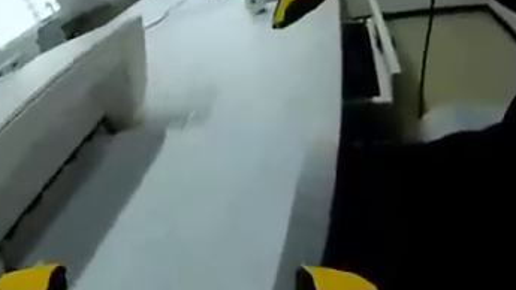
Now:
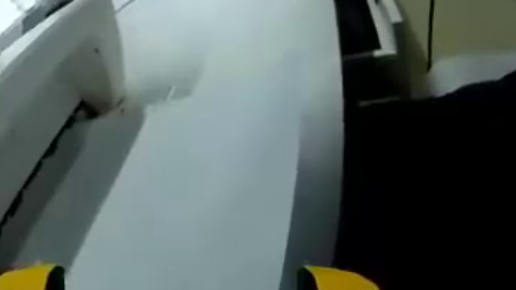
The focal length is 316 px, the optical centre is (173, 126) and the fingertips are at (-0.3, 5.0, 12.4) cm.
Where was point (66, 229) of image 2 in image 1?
[85, 230]
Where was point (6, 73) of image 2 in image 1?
[45, 89]
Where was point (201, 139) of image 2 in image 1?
[216, 162]
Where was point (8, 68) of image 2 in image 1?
[46, 83]
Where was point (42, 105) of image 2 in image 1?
[71, 119]
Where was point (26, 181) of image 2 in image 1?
[46, 184]
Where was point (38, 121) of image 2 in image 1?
[64, 133]
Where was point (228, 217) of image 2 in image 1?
[235, 227]
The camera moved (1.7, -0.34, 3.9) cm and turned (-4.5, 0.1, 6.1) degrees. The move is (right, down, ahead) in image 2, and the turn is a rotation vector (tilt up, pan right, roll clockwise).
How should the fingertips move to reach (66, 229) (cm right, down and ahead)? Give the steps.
Same point in image 1: (85, 230)
Lens distortion: too large to triangulate
Estimated depth ≈ 24.3 cm
Right of the camera ≈ -8.9 cm
Down from the camera ≈ 8.6 cm
From the fingertips = (right, down, depth) − fingertips = (-8.9, 8.6, 24.3) − (-0.3, 5.0, 12.4) = (-8.6, 3.6, 11.9) cm
Between the fingers? no
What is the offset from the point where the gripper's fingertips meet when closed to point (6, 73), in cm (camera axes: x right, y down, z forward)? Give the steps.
Same point in image 1: (45, 89)
Lens distortion: too large to triangulate
Estimated depth ≈ 23.0 cm
Right of the camera ≈ -13.7 cm
Down from the camera ≈ -4.3 cm
From the fingertips = (right, down, depth) − fingertips = (-13.7, -4.3, 23.0) − (-0.3, 5.0, 12.4) = (-13.4, -9.3, 10.6) cm
Between the fingers? no
